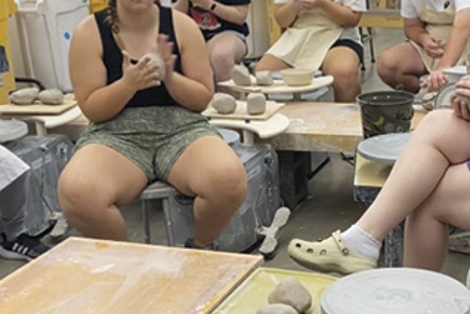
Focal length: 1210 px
**Question:** please estimate depth for the sandal
[A] 20 feet
[B] 10 feet
**Answer:** [B]

**Question:** What depth would a depth sensor at the camera report for point (145, 19)?
[A] 19 feet
[B] 30 feet
[C] 12 feet
[D] 8 feet
**Answer:** [C]

**Question:** Checking: how far is point (110, 37) from my camera right now?
[A] 17 feet
[B] 8 feet
[C] 12 feet
**Answer:** [C]

**Question:** Give the depth of point (14, 181) relative to the camera.
[A] 13 feet
[B] 6 feet
[C] 28 feet
[D] 3 feet
**Answer:** [A]

**Question:** How much distance separates the camera from point (383, 104)?
[A] 7 feet
[B] 12 feet
**Answer:** [B]

